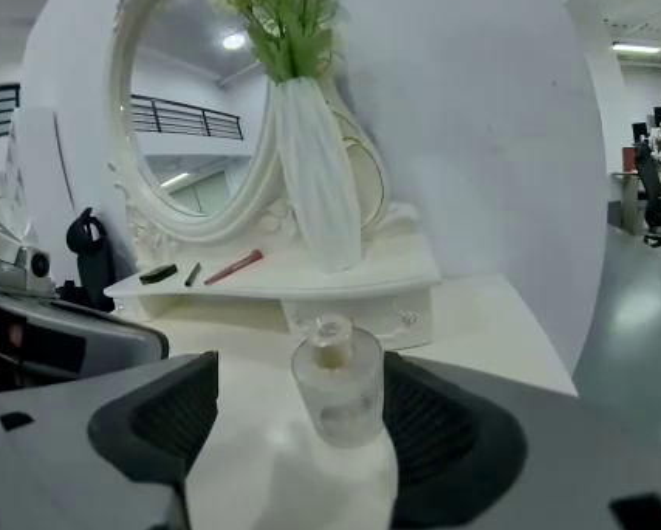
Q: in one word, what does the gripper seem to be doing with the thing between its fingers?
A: grasping
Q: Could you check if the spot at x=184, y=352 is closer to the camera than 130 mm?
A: no
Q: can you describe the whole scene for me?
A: a gripper with dark ridged pads is around a clear bottle on a white vanity table. behind it there's a small raised shelf with a fancy framed mirror, a white vase with greenery and a few small items like a pinkish brush. the room has pale walls, and a bit of an office-like area with a dark chair shows on the right.
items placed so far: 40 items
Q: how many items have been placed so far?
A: 40 items have been placed so far.
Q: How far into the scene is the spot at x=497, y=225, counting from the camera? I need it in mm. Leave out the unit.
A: 311
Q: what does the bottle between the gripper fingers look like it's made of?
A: clear glass or plastic
